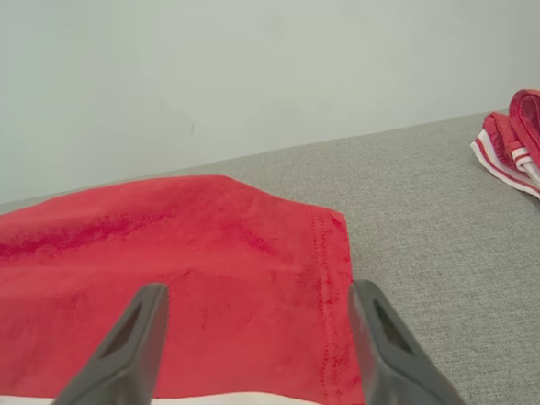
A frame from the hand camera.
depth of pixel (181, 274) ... 0.216 m
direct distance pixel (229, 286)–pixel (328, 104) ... 0.488 m
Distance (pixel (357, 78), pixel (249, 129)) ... 0.163 m
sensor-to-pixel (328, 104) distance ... 0.655 m
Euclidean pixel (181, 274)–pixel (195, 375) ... 0.053 m
